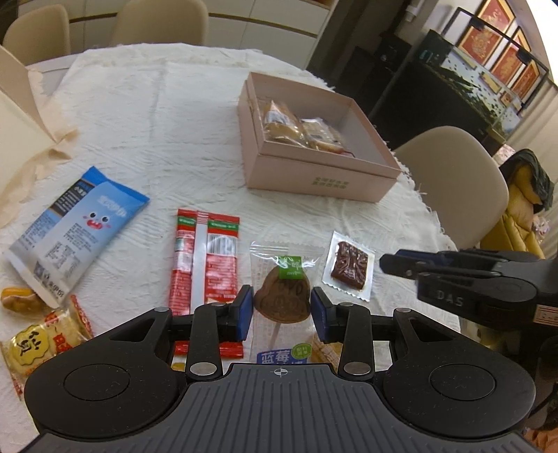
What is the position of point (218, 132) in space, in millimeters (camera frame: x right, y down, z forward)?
(-89, -142, 351)

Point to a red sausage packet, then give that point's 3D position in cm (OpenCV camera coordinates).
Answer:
(206, 258), at (-6.7, 2.5, 23.1)

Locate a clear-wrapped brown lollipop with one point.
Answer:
(283, 296)

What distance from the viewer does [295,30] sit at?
114.1 centimetres

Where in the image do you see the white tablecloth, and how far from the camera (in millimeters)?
[167,122], 331 millimeters

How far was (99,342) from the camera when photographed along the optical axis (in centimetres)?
6.2

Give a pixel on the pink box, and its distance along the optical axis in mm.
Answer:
(314,174), 307 mm

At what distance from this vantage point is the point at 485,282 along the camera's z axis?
4.96 inches

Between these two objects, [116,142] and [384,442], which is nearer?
[384,442]

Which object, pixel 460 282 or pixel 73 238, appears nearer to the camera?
pixel 460 282

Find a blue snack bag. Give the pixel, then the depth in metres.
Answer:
(77, 227), 0.191 metres

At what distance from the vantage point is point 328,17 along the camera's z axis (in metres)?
1.098

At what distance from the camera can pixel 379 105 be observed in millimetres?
2234

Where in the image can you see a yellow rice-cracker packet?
(45, 342)

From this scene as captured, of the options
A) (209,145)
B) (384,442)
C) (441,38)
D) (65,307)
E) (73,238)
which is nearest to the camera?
(384,442)

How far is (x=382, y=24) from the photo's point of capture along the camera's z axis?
2.263 m

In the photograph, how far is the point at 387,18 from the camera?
2.206 metres

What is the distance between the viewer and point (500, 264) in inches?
6.17

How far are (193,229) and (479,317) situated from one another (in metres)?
0.249

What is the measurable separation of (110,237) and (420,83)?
2444 millimetres

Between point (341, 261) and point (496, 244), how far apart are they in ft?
6.149

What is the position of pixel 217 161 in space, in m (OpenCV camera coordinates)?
(-0.079, -0.089, 0.319)

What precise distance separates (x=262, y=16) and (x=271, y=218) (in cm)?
132.7
